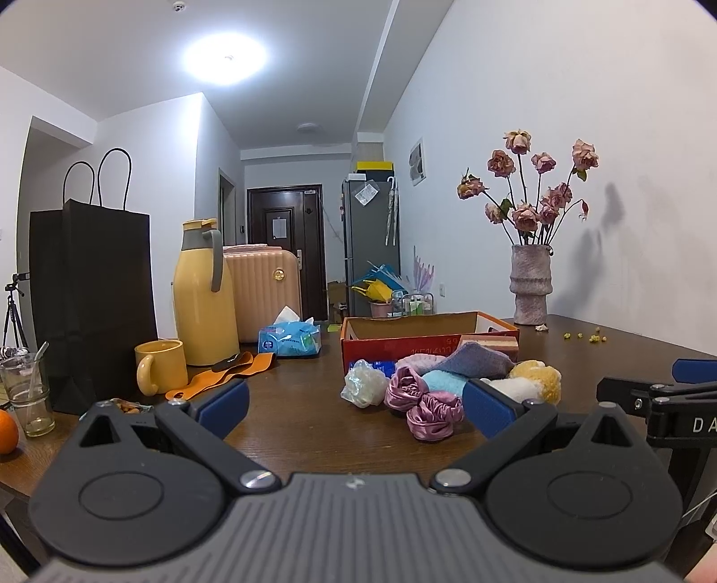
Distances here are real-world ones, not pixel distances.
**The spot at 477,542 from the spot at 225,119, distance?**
4.25 metres

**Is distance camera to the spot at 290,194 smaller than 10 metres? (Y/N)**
Y

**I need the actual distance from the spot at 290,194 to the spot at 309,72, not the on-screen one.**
2.49 metres

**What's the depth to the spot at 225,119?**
3.34 metres

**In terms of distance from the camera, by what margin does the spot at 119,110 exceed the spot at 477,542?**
2.41 metres

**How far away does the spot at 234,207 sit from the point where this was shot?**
4.26 metres

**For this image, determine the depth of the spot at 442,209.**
2.17 metres

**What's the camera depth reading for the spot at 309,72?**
2.57 metres

